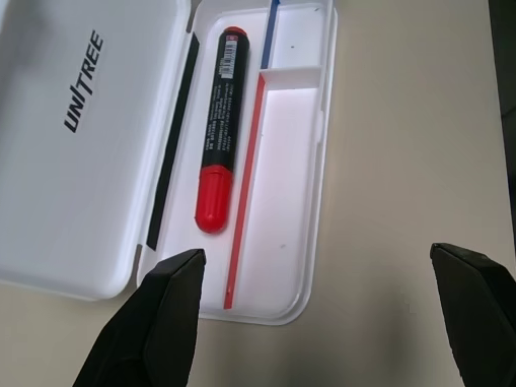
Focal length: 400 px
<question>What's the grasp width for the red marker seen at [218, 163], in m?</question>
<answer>0.016 metres.</answer>
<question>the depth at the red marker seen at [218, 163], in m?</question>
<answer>0.210 metres.</answer>
